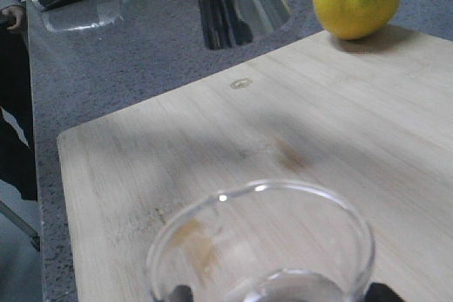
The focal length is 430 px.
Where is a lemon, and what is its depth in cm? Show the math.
Location: (351, 19)
Opposite edges: (318, 20), (389, 20)
Apparent span = 389 - 318 = 71 px
Actual span ≈ 5.4 cm
Distance from the camera = focal length × actual span / apparent span = 430 × 5.4 / 71 = 32.7 cm
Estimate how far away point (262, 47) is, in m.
0.410
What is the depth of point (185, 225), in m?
0.114
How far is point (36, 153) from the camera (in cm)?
33.9
